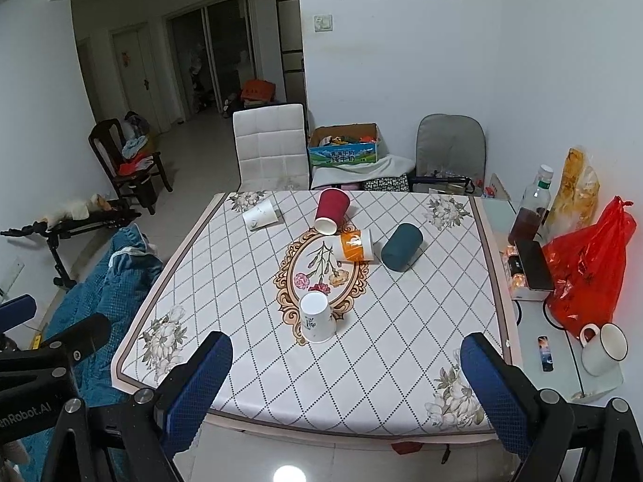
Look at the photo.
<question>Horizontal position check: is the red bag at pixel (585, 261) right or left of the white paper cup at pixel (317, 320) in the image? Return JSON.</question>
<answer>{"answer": "right"}</answer>
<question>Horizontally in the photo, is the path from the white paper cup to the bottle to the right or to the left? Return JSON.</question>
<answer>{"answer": "right"}</answer>
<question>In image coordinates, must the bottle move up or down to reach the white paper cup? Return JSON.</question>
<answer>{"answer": "down"}</answer>
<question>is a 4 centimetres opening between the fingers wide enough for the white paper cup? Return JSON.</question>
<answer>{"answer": false}</answer>
